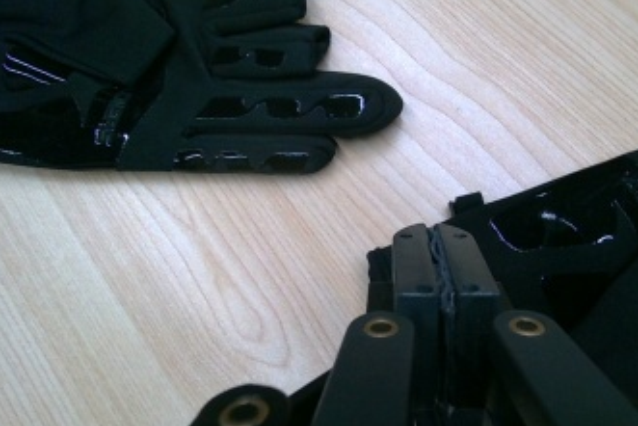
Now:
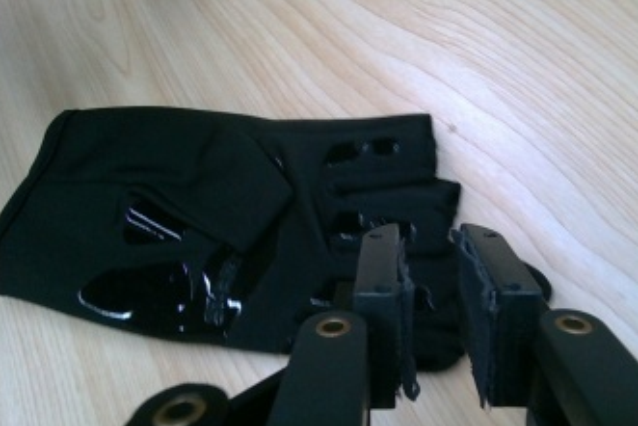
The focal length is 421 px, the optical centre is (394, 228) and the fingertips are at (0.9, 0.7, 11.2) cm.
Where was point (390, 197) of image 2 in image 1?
[265, 34]
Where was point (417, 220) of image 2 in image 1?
[289, 50]
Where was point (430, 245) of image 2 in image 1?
[300, 68]
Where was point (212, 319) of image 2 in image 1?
[104, 142]
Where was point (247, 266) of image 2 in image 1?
[136, 99]
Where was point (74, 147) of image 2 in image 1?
out of view
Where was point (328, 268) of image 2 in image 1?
[211, 92]
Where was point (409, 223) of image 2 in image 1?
[283, 52]
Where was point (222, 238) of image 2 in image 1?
[109, 76]
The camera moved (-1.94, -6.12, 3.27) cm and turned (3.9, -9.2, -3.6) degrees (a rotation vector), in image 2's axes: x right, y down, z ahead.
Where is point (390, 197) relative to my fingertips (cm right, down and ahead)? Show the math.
In image 1: (265, 34)
Lens distortion: small
Corrected for the turn = (265, 34) rotated by (-3.9, 9.2, 3.6) degrees = (349, 68)
Shift in y = 68 - 197 = -129 px
Pixels from centre = 68 - 228 = -160 px
Depth = (focal length * move down - pixels from centre * move ahead) / shift = (421 * (-6.12) - (-160) * 3.27) / (-129) = (-2576.52 - (-523.2)) / (-129) = -2053.32 / (-129) = 15.9 cm
Right of the camera = (x - centre x) * depth / focal length = (390 - 394) * 15.9 / 421 = -0.2 cm
Down from the camera = (y - centre y) * depth / focal length = (197 - 228) * 15.9 / 421 = -1.2 cm
From the fingertips = (right, down, depth) - fingertips = (-0.2, -1.2, 15.9) - (0.9, 0.7, 11.2) = (-1.1, -1.9, 4.7) cm
Between the fingers? no
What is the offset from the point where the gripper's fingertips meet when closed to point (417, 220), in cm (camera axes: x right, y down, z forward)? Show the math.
In image 1: (289, 50)
Lens distortion: small
Corrected for the turn = (289, 50) rotated by (-3.9, 9.2, 3.6) degrees = (370, 83)
Shift in y = 83 - 220 = -137 px
Pixels from centre = 83 - 228 = -145 px
Depth = (focal length * move down - pixels from centre * move ahead) / shift = (421 * (-6.12) - (-145) * 3.27) / (-137) = (-2576.52 - (-474.15)) / (-137) = -2102.37 / (-137) = 15.3 cm
Right of the camera = (x - centre x) * depth / focal length = (417 - 394) * 15.3 / 421 = 0.8 cm
Down from the camera = (y - centre y) * depth / focal length = (220 - 228) * 15.3 / 421 = -0.3 cm
From the fingertips = (right, down, depth) - fingertips = (0.8, -0.3, 15.3) - (0.9, 0.7, 11.2) = (-0.1, -1.0, 4.1) cm
Between the fingers? no
